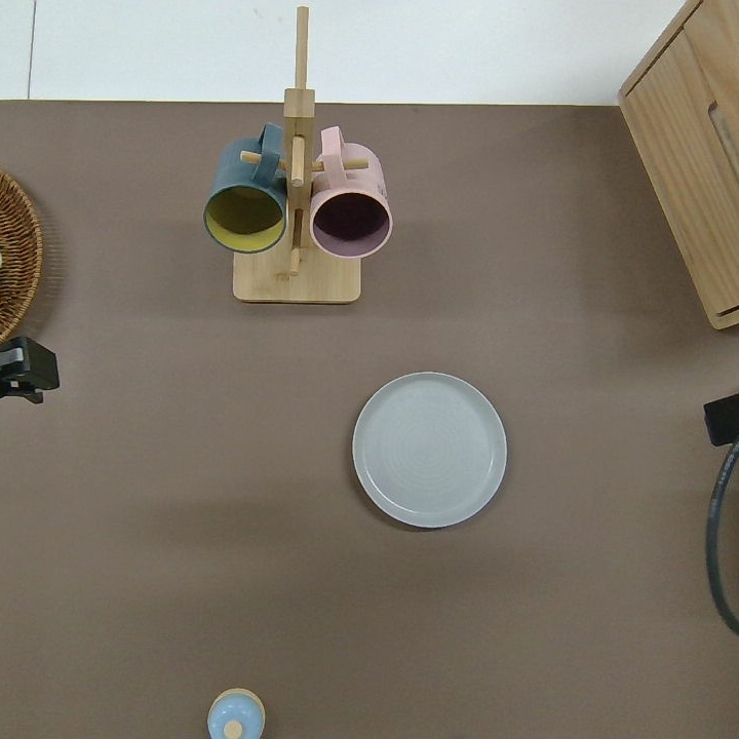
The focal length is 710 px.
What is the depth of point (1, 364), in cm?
49.2
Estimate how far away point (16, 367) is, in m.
0.489
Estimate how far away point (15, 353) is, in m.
0.492
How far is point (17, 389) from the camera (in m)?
0.531
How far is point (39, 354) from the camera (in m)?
0.517
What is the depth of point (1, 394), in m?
0.518
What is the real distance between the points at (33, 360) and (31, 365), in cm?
0.9
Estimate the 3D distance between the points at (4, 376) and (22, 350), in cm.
4.5
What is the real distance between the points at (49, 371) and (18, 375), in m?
0.045
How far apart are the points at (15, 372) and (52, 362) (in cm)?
5.2
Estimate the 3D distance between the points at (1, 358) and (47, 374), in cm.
3.9
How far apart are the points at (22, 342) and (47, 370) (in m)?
0.046
